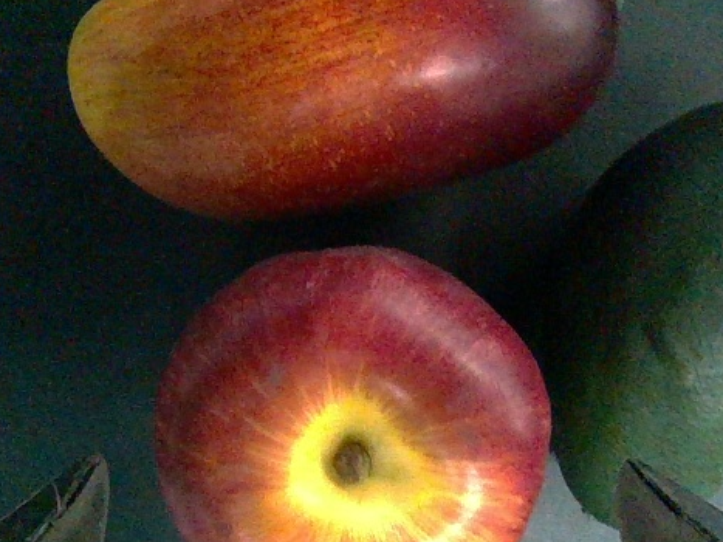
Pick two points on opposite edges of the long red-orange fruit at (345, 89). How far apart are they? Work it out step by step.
Physical span ~ 11.1 cm
Edges: (70, 89), (598, 89)
Span in pixels = 598 - 70 = 528 px
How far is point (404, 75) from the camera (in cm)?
11.0
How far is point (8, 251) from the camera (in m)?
0.172
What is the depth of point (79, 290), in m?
0.171
